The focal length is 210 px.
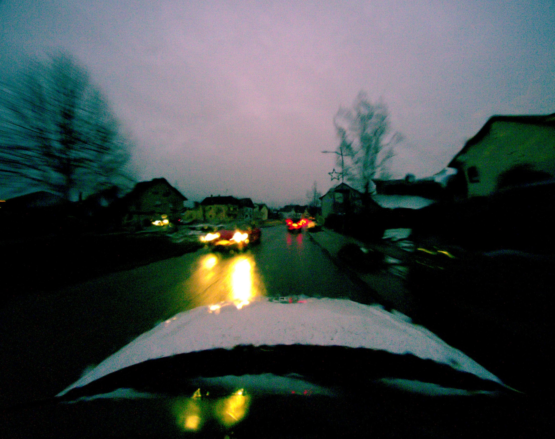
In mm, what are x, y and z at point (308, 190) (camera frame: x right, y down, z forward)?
(3488, -3504, 26394)

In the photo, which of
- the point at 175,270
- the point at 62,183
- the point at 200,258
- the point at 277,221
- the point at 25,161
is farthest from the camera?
the point at 277,221

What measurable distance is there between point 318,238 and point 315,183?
12.1 metres

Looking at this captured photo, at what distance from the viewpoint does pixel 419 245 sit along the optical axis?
125 inches

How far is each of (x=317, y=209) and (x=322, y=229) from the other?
2.76 meters

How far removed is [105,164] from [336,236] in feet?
49.2

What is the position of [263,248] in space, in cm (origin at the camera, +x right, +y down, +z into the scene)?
(-92, 151, 1057)

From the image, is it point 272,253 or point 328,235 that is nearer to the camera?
point 272,253

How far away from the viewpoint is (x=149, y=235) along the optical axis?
15.3 meters

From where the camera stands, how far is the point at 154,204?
4937 cm

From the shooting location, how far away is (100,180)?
9212mm

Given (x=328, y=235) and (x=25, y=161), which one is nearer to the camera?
(x=25, y=161)

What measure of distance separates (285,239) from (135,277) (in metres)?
10.4

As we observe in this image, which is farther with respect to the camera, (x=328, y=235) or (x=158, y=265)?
(x=328, y=235)

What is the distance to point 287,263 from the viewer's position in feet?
23.4

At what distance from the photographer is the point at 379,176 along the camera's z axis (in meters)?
7.22

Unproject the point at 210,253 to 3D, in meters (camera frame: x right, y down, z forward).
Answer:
(-3.21, 1.58, 9.38)

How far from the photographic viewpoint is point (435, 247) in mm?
2813

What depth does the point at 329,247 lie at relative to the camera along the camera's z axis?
1064 cm

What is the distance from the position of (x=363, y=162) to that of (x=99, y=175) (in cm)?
1227

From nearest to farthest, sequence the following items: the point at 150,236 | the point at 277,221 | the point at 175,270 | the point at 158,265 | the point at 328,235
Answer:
1. the point at 175,270
2. the point at 158,265
3. the point at 150,236
4. the point at 328,235
5. the point at 277,221

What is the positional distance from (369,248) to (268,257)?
12.6 ft

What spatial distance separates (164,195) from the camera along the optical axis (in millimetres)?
51173
